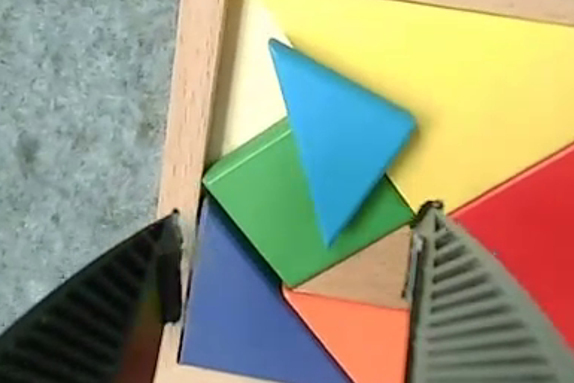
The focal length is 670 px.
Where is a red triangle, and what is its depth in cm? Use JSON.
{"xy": [571, 225], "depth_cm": 15.0}
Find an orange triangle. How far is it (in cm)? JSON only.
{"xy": [366, 336], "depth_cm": 16.6}
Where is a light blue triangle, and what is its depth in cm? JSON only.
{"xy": [349, 131], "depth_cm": 14.4}
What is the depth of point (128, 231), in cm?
17.6
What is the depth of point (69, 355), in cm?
9.3
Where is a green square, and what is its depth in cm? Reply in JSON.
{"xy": [257, 184], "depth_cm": 15.5}
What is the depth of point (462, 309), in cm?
9.7
